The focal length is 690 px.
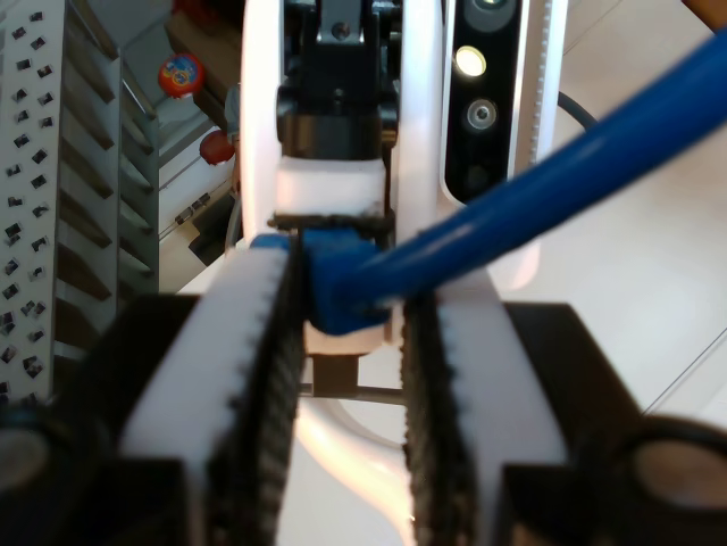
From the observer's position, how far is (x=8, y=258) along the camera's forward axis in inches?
112.09

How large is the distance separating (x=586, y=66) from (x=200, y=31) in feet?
7.971

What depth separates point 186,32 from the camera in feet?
11.995

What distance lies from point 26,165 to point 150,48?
1.515 meters

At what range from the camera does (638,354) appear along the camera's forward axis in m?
1.563

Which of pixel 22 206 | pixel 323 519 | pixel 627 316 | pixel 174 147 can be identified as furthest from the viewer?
pixel 174 147

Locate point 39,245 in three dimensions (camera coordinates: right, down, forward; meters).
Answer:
(-1.381, -0.106, 2.898)

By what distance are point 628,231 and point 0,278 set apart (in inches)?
95.17

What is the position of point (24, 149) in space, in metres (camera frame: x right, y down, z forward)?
(-1.529, -0.532, 3.071)

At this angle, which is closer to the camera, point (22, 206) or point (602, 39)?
point (602, 39)

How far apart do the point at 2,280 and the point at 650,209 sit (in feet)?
8.045

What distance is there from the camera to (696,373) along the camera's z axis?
1.577 metres

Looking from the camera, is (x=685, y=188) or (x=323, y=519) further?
(x=685, y=188)

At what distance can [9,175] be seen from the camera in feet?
9.874

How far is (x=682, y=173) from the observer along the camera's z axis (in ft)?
5.381

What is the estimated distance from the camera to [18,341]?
9.016 ft

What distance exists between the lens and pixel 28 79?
319.5cm
